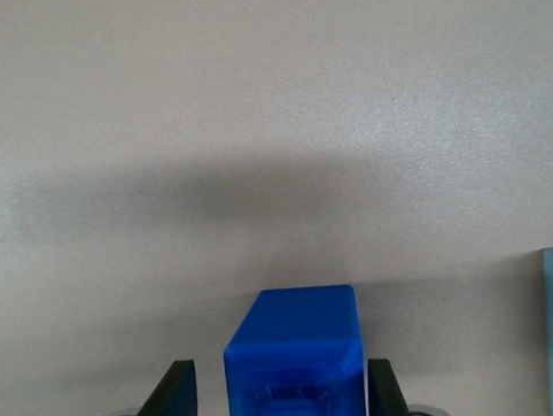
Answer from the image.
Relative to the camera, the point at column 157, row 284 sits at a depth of 21.8 centimeters.
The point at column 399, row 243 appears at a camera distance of 20.2 centimeters.
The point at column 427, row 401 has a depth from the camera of 20.4 centimeters.
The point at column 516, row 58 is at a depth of 19.0 centimeters.
